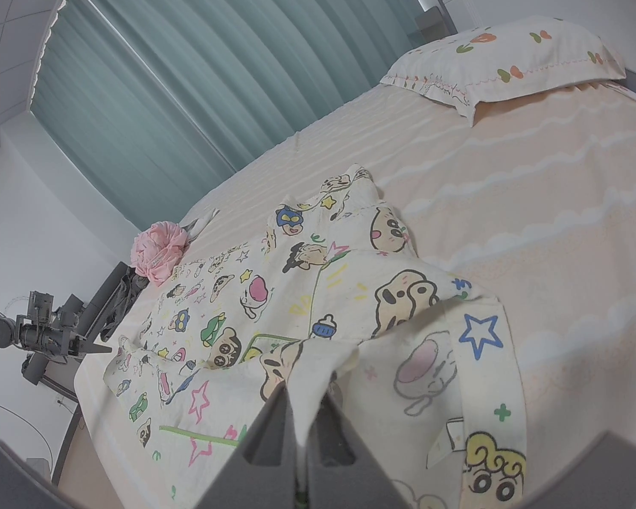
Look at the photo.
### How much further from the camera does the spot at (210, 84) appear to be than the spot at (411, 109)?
roughly 0.756 metres

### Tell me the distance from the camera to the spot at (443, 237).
roughly 0.167 metres

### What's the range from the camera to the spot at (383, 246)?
roughly 0.166 metres

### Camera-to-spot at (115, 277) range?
roughly 1.815 metres

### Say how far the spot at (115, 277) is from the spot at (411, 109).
roughly 2.836 metres

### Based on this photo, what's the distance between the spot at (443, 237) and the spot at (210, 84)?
roughly 1.715 metres

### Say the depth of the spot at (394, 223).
roughly 0.184 metres

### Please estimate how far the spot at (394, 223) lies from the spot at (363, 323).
roughly 0.095 metres

